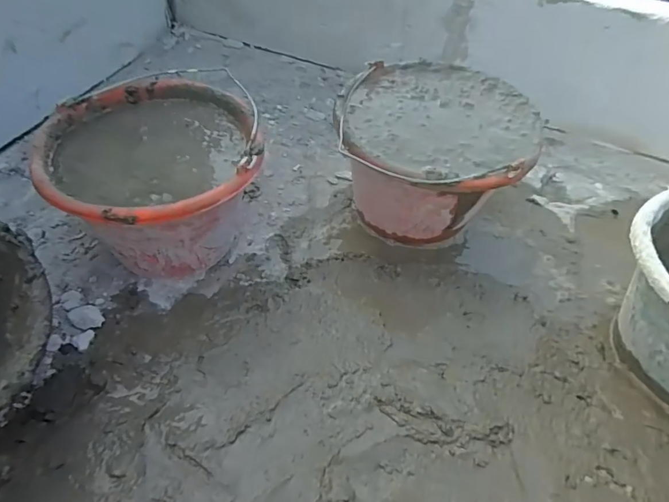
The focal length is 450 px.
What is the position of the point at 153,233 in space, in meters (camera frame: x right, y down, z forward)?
(-0.190, -0.018, 0.464)

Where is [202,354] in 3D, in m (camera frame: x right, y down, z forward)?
(-0.146, 0.114, 0.489)

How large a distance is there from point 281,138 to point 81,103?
1.066ft

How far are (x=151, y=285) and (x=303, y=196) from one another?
0.841 ft

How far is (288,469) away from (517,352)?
0.281m

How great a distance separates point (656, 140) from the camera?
783 millimetres

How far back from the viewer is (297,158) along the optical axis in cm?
73.9

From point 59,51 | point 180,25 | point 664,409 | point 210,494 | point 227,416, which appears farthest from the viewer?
point 180,25

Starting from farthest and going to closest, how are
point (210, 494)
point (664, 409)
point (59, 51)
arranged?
point (59, 51) > point (664, 409) > point (210, 494)

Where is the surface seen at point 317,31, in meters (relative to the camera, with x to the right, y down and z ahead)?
(-0.036, -0.440, 0.906)

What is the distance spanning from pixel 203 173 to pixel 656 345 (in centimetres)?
49.5

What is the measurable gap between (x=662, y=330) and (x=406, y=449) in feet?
0.874

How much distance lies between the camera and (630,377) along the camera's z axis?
0.512 meters

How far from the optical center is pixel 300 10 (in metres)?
0.881

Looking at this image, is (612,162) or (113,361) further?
(612,162)

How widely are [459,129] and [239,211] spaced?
0.315m

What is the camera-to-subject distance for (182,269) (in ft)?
1.773

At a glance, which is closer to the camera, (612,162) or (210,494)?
(210,494)

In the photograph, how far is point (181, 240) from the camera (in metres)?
0.490

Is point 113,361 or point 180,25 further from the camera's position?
point 180,25

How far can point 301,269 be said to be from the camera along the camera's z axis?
1.913 feet

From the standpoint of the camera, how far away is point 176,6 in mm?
976

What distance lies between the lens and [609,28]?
2.330 feet
